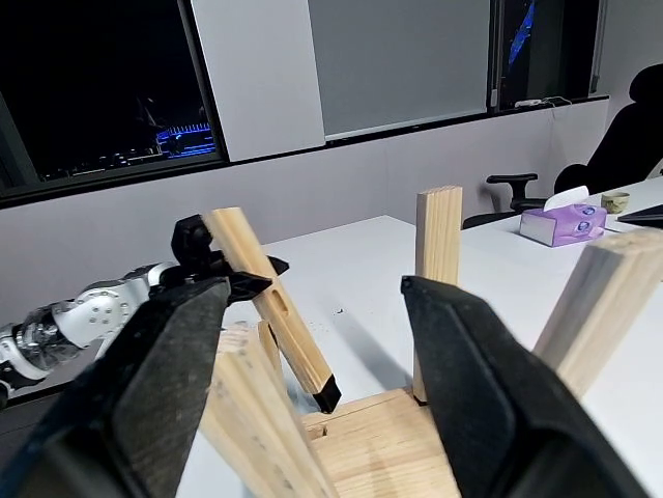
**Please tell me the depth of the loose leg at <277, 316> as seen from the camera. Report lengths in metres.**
Around 0.299 metres.

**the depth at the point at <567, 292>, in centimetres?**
Around 15.3 centimetres.

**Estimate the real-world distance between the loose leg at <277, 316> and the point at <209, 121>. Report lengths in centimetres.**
Around 125.6 centimetres.

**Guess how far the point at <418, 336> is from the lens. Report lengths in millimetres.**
Around 87 millimetres.

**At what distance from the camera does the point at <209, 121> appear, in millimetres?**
Around 1292 millimetres.

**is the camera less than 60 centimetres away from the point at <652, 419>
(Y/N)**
Y.

